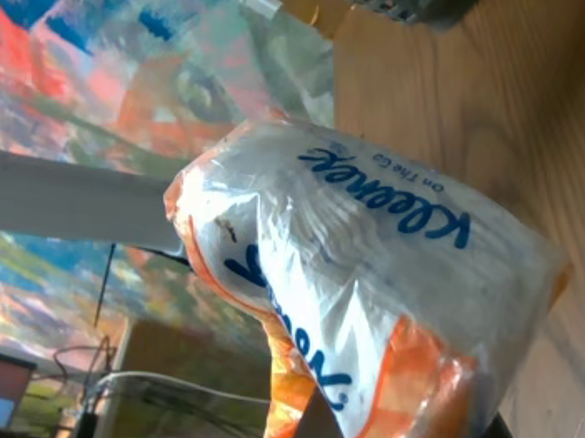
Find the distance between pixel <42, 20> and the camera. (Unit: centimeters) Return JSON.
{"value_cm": 102.4}
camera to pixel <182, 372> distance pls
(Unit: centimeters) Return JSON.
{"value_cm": 178.0}
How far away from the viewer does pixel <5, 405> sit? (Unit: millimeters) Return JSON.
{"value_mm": 1689}
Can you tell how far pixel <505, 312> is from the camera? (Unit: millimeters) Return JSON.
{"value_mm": 69}
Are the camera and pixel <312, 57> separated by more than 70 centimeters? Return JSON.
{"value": true}
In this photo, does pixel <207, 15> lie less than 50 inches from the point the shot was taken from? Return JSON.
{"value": true}
